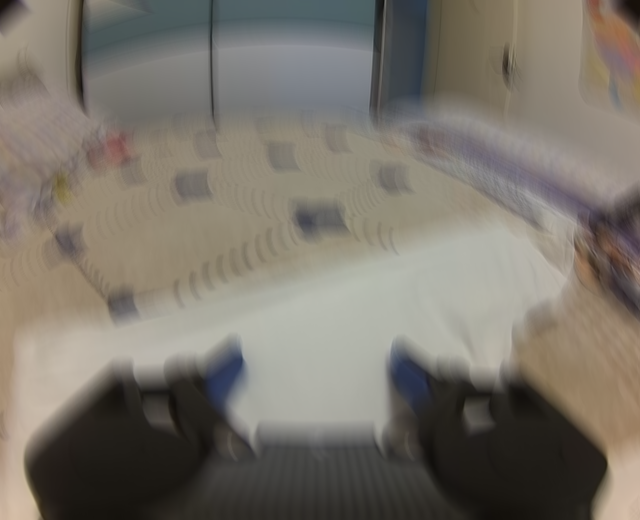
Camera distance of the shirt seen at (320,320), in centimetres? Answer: The shirt seen at (320,320) sits 18.4 cm from the camera.
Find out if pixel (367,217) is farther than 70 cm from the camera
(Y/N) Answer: N
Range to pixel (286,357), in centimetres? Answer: Pixel (286,357) lies at roughly 16.0 cm from the camera.
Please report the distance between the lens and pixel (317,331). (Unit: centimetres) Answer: Relative to the camera, pixel (317,331) sits at a depth of 17.6 cm.
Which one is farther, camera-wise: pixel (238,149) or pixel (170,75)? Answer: Of pixel (238,149) and pixel (170,75), the one with the larger depth is pixel (170,75).
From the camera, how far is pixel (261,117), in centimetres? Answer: The camera's distance to pixel (261,117) comes out to 136.7 cm.
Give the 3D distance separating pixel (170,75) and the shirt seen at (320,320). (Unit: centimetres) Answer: The segment joining pixel (170,75) and the shirt seen at (320,320) has a length of 159.7 cm.
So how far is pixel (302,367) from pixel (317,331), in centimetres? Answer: Measured point to point, pixel (302,367) and pixel (317,331) are 2.8 cm apart.
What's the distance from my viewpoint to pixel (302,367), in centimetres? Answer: Relative to the camera, pixel (302,367) sits at a depth of 15.5 cm.
